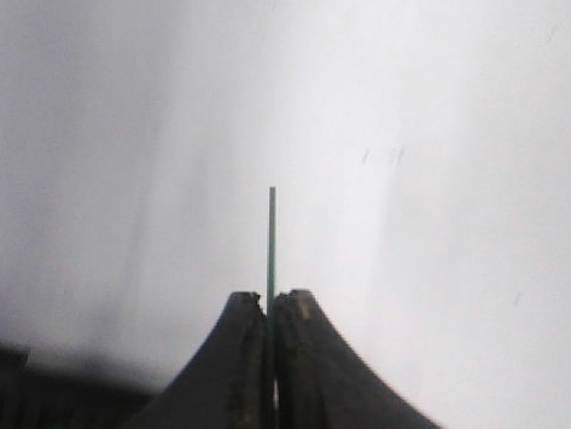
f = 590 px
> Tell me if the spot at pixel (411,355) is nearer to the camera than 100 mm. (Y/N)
N
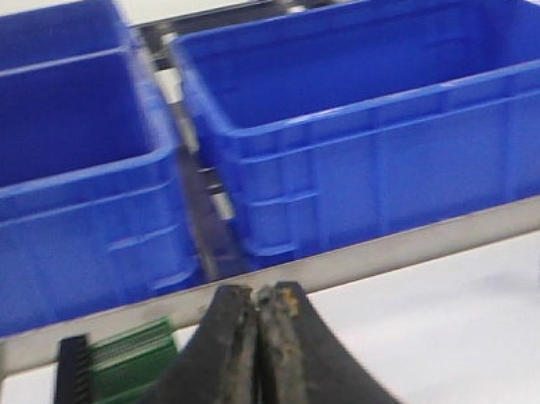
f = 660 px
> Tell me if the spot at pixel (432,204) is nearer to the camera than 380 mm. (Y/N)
N
